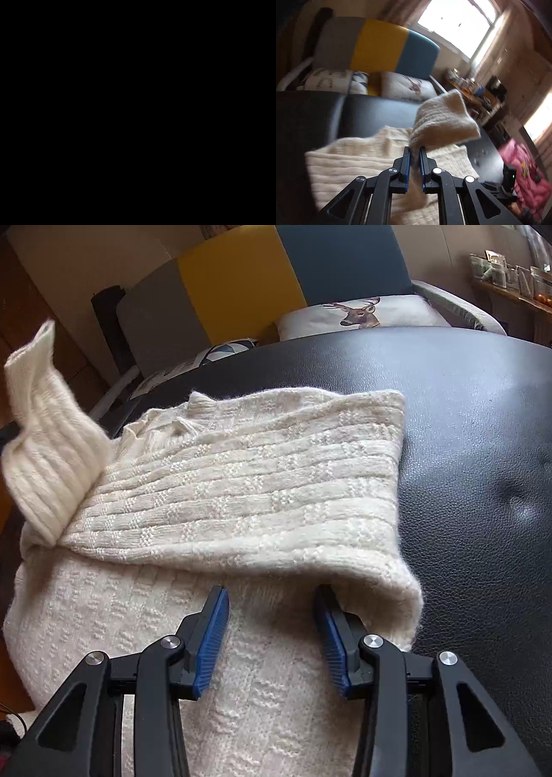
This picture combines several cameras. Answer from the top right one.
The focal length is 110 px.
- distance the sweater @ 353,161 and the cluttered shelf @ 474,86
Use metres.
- 1.731 meters.
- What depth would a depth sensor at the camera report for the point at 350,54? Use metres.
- 0.595 meters.
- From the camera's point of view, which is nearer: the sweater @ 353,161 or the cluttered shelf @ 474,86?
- The sweater.
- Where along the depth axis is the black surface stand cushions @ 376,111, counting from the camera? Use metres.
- 0.364 meters.
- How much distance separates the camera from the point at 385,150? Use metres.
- 0.255 meters.
